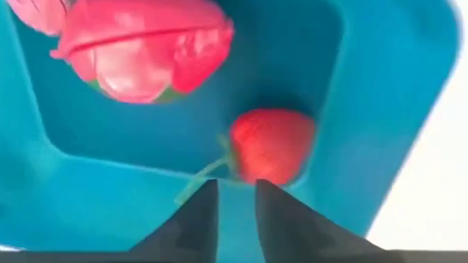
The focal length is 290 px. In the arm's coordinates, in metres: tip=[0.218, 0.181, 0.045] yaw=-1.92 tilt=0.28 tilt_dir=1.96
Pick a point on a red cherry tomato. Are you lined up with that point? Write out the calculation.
Red cherry tomato: at (273, 145)
Spot straight below the gripper: (249, 142)
Error right in the image ≈ 0.012 m
Error up in the image ≈ 0.000 m
Image right, in the arm's axes = (cos(yaw), sin(yaw)) = (cos(-1.92), sin(-1.92)) = (-0.342, -0.940)
Image up, in the arm's axes = (-sin(yaw), cos(yaw)) = (0.940, -0.342)
Move = error right × image right + error up × image up = 0.012 × (-0.342, -0.940) + 0.000 × (0.940, -0.342) = (-0.004, -0.011) m
New position = tip + move = (0.218, 0.181) + (-0.004, -0.011) = (0.214, 0.170) m
Length of the move = √((-0.004)² + (-0.011)²) = 0.012 m
Lined up (within 0.02 m)? 0.012 < 0.02, so yes
